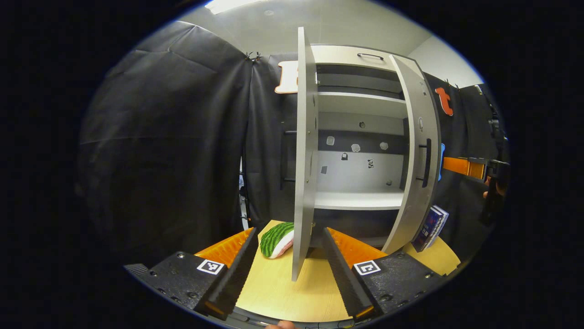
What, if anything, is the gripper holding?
The gripper's fingers are apart and don't appear to be holding anything.
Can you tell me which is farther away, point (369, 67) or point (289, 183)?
Point (289, 183)
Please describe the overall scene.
A wide, round fisheye view shows a pale cabinet with an open door and shelf space inside, standing by a light wooden surface. Black sheeting covers the area to the left, and two gripper fingers with orange parts reach in from the bottom. A green and pale item lies on the wooden surface near the open door.
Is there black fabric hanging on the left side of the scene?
Yes, there is.
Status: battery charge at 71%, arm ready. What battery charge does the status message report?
71%
